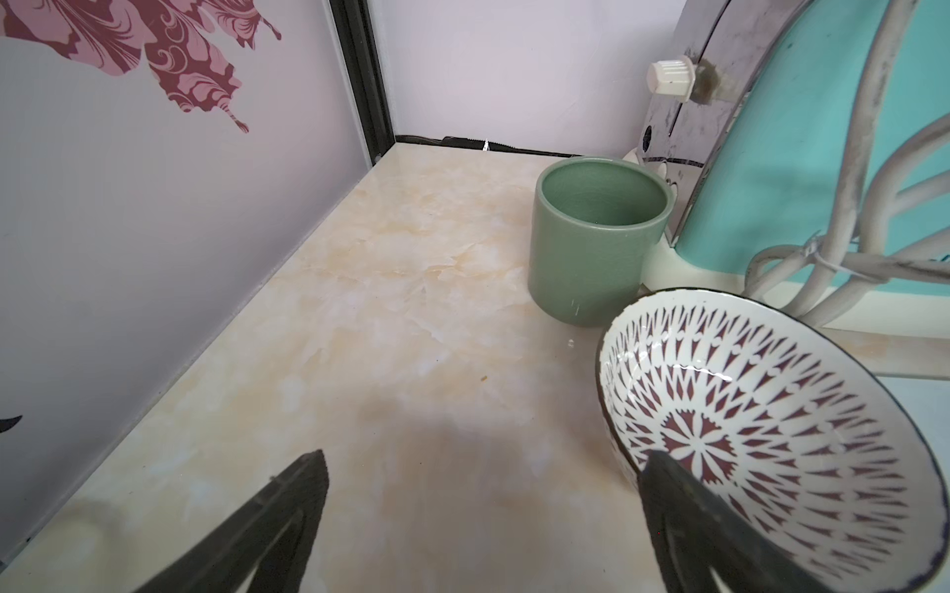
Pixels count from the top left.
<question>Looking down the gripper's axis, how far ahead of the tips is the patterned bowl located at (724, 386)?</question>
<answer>6.6cm</answer>
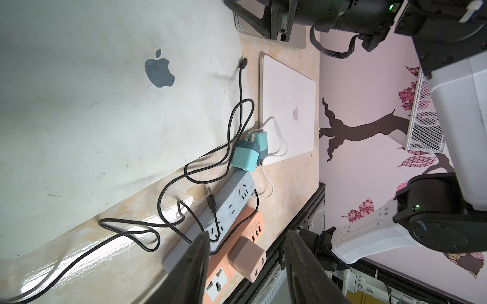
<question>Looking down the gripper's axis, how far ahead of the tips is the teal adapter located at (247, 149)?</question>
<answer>18.8cm</answer>
